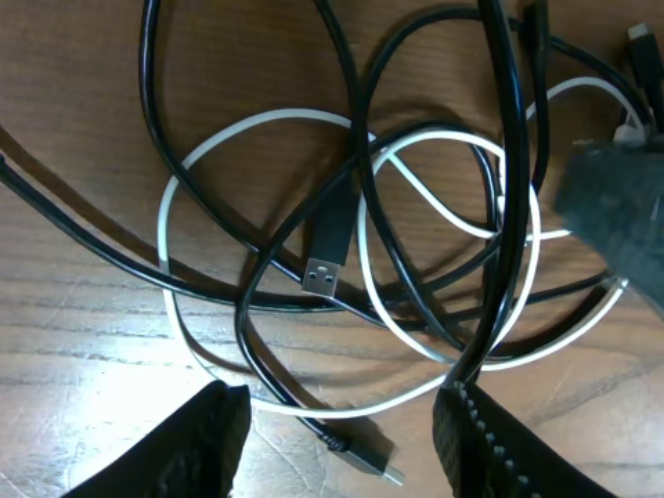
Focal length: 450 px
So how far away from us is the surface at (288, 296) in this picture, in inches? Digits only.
6.8
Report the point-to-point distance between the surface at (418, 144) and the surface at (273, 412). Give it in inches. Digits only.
4.8
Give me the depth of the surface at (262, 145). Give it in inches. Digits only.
6.4
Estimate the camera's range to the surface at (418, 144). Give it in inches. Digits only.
7.0
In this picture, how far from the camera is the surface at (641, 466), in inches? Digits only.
9.5
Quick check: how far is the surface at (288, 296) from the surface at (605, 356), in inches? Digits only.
6.5
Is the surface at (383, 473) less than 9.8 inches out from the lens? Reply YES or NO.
YES
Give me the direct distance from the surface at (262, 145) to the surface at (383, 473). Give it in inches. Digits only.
5.7
